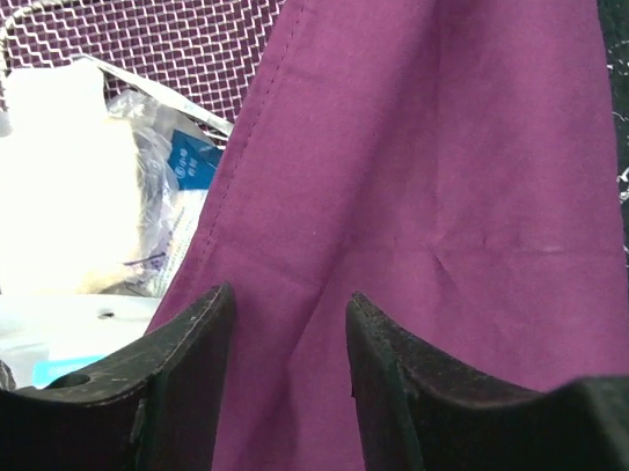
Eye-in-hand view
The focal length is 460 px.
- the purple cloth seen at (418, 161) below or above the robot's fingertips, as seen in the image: above
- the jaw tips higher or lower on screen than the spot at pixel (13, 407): higher
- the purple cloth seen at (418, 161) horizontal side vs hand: right
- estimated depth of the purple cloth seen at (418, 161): 20.5 cm
